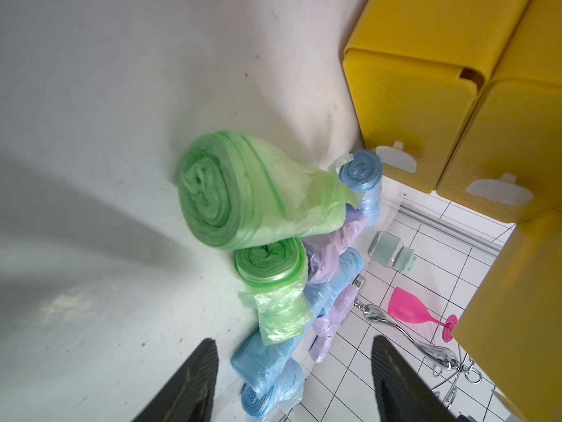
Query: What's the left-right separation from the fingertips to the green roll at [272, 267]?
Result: 0.9 centimeters left.
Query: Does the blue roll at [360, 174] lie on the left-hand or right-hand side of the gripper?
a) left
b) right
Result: b) right
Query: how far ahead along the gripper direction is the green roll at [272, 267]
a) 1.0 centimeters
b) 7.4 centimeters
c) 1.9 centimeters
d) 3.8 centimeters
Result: d) 3.8 centimeters
